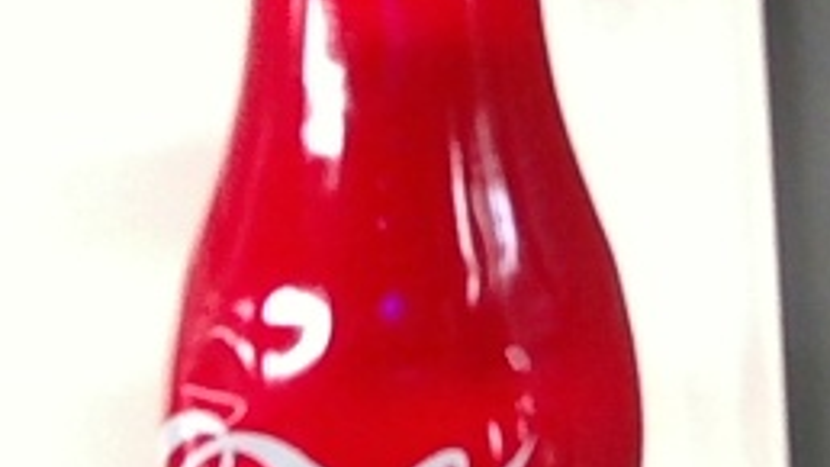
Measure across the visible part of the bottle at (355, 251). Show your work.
Physical size: about 4.0 cm
Endpoints: (197, 251), (606, 251)
Size in the image = 606 - 197 = 409 px
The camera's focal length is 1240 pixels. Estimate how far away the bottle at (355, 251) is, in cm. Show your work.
Distance from the camera = focal length * physical size / size in the image = 1240 * 4.0 / 409 = 12.1 cm
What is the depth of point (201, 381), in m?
0.12
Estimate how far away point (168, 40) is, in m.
0.33
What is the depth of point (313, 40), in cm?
11.4
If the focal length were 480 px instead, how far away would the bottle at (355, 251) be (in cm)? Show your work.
Distance from the camera = focal length * physical size / size in the image = 480 * 4.0 / 409 = 4.7 cm
